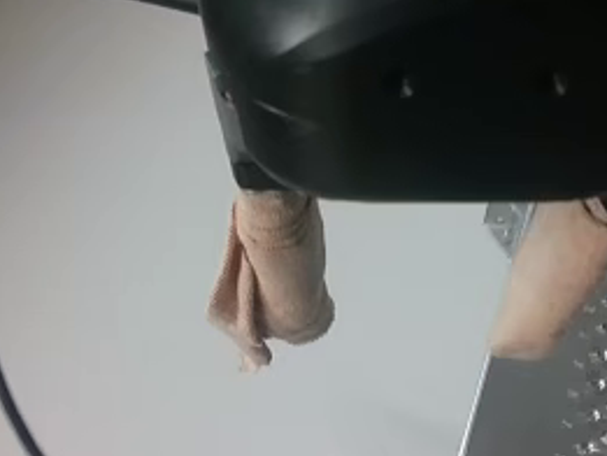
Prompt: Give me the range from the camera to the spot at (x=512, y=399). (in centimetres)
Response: 38.8 cm

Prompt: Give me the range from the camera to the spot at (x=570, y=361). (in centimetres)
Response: 39.9 cm

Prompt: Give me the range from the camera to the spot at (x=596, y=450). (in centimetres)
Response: 36.7 cm

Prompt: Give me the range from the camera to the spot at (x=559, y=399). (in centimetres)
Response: 38.6 cm

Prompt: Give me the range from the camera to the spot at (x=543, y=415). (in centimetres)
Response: 38.1 cm

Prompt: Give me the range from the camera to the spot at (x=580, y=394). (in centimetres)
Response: 38.7 cm

